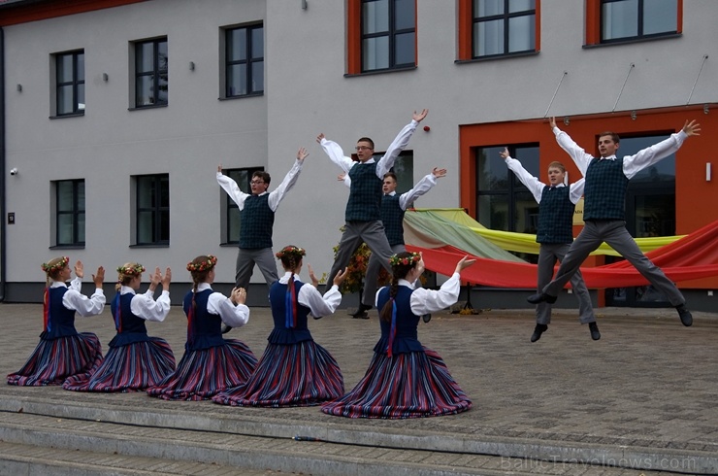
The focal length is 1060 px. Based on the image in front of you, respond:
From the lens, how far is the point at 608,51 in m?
17.5

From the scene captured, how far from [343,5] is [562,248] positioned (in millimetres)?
9754

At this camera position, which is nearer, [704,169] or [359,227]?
[359,227]

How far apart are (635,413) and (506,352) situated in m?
4.29

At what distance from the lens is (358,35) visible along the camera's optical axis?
66.5 ft

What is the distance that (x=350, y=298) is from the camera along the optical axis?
66.2ft

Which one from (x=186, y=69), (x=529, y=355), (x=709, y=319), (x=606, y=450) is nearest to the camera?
(x=606, y=450)

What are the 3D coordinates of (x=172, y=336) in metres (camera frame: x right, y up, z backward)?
(-2.70, -1.42, -15.32)

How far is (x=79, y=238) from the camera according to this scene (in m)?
25.1

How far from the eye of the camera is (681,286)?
17.0 metres

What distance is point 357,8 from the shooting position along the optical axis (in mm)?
20219

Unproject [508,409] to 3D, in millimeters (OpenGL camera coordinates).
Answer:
(1177, -1345, -8336)

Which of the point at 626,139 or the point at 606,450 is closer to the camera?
the point at 606,450

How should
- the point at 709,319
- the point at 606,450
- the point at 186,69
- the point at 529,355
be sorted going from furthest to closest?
the point at 186,69 > the point at 709,319 > the point at 529,355 > the point at 606,450

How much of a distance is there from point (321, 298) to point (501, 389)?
185 cm

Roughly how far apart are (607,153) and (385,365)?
402 centimetres

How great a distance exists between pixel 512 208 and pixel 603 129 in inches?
86.5

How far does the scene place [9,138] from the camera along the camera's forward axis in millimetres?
25828

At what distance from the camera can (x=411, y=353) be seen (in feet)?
27.1

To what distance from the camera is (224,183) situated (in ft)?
45.0

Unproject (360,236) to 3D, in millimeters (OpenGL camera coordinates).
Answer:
(17, 17, -12703)

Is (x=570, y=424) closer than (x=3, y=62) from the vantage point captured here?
Yes

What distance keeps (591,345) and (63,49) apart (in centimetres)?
1653
